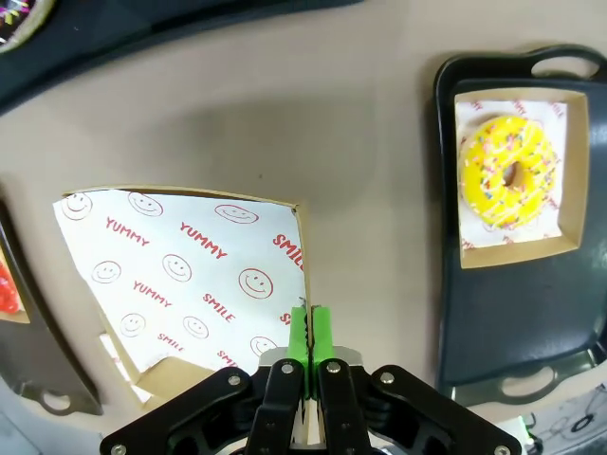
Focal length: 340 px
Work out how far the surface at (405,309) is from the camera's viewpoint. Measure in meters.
Roughly 0.330 meters.
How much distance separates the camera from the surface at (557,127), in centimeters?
That's 22.5 centimeters.
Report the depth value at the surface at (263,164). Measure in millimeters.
Its depth is about 280 millimeters.
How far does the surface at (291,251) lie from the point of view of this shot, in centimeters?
Around 13.8 centimeters.
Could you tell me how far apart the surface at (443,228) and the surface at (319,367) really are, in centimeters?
They're about 21.2 centimeters apart.
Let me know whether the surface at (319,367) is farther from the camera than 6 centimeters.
yes
